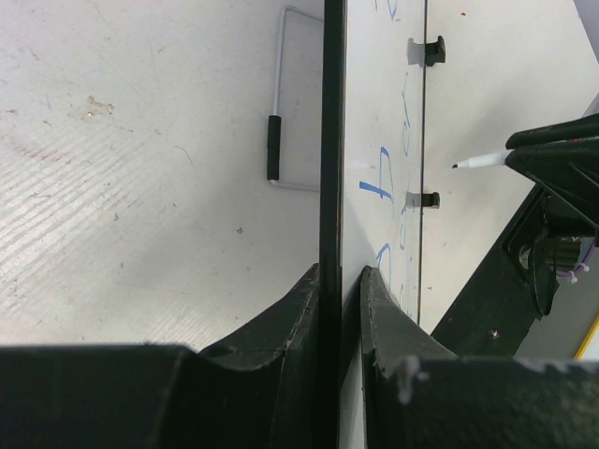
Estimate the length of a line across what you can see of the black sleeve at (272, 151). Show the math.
Physical span ≈ 5.4 cm
Endpoints: (272, 180), (274, 115)
Span in pixels = √((274 - 272)² + (180 - 115)²) = 65 px
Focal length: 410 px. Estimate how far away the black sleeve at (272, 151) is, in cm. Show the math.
Depth = focal length × physical span / span in pixels = 410 × 5.4 / 65 = 34.1 cm
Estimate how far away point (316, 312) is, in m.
0.109
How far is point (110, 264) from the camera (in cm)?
27.4
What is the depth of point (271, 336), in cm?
8.4
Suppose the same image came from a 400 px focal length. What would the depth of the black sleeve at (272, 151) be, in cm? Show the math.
Depth = focal length × physical span / span in pixels = 400 × 5.4 / 65 = 33.2 cm
